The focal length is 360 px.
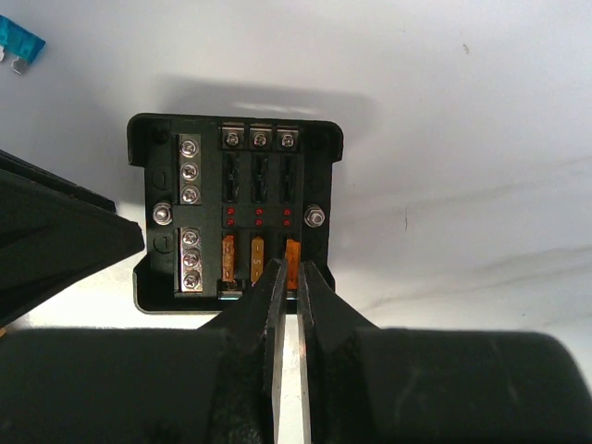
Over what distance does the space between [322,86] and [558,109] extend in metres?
0.129

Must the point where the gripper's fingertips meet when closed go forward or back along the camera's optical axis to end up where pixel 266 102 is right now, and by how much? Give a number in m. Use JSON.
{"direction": "forward", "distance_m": 0.030}

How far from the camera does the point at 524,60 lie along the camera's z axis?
18.8cm

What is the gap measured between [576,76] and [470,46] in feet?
0.205

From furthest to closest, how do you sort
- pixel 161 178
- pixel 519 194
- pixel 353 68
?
pixel 519 194 → pixel 353 68 → pixel 161 178

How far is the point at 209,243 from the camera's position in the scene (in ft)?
0.527

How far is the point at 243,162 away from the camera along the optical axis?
0.510 feet

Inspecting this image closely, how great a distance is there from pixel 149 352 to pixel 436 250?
0.191 meters

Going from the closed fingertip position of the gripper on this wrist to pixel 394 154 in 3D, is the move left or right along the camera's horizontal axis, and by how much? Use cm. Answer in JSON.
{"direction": "right", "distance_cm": 5.6}

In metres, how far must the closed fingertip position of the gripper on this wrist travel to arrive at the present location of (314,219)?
0.026

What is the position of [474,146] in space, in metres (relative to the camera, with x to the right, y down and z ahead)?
(0.094, -0.042, 0.193)

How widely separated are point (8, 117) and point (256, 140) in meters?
0.120

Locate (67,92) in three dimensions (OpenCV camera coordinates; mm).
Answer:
(-109, -62, 169)

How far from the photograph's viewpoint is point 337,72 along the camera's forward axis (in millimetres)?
179

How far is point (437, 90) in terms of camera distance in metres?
0.186

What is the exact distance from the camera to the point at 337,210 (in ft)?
0.629

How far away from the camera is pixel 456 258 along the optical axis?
20.3 centimetres

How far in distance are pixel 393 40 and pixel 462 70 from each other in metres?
0.039

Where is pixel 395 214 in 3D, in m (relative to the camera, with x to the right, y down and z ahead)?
(0.052, -0.006, 0.195)

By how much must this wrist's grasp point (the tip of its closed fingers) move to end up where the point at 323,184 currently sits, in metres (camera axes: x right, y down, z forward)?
(0.016, -0.035, 0.011)

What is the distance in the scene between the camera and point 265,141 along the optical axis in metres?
0.154

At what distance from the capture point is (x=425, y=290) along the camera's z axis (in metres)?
0.205

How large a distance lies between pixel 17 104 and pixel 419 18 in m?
0.197

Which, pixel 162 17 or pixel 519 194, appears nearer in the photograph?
pixel 162 17

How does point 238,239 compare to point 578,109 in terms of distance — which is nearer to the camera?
point 238,239

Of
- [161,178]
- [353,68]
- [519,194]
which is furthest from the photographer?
[519,194]

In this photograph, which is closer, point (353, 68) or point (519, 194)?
point (353, 68)
